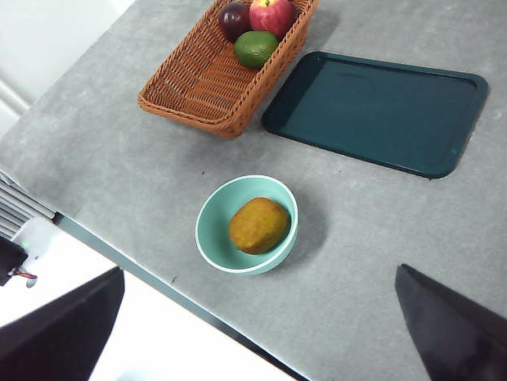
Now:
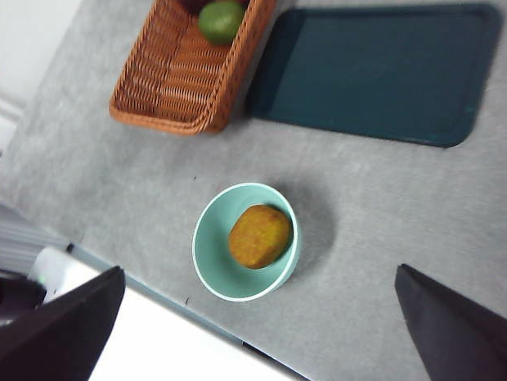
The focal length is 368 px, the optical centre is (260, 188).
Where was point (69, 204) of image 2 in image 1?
[72, 179]
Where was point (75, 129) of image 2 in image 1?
[93, 115]
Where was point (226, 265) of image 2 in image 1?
[222, 247]
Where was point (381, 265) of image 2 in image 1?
[363, 267]
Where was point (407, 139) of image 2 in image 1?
[400, 167]
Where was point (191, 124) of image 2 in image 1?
[215, 121]
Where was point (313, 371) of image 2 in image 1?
[287, 354]
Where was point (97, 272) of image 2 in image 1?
[86, 244]
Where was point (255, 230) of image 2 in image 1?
[257, 216]
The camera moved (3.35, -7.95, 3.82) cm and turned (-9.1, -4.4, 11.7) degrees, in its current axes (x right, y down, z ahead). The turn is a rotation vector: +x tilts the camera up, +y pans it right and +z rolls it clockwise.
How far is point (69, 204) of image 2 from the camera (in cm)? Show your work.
Same point in image 1: (72, 179)
Lens distortion: small
With the camera's turn undone = (72, 179) rotated by (9.1, 4.4, -11.7) degrees = (101, 156)
Parallax in y = 156 - 204 = -48 px
Pixels from centre = 156 - 188 = -32 px
Depth = (focal length * move down - pixels from centre * move ahead) / parallax = (368 * (-7.95) - (-32) * 3.82) / (-48) = (-2925.6 - (-122.24)) / (-48) = -2803.36 / (-48) = 58.4 cm
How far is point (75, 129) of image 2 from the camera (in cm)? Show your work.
Same point in image 1: (93, 115)
Lens distortion: small
With the camera's turn undone = (93, 115) rotated by (9.1, 4.4, -11.7) degrees = (103, 89)
Parallax in y = 89 - 129 = -40 px
Pixels from centre = 89 - 188 = -99 px
Depth = (focal length * move down - pixels from centre * move ahead) / parallax = (368 * (-7.95) - (-99) * 3.82) / (-40) = (-2925.6 - (-378.18)) / (-40) = -2547.42 / (-40) = 63.7 cm
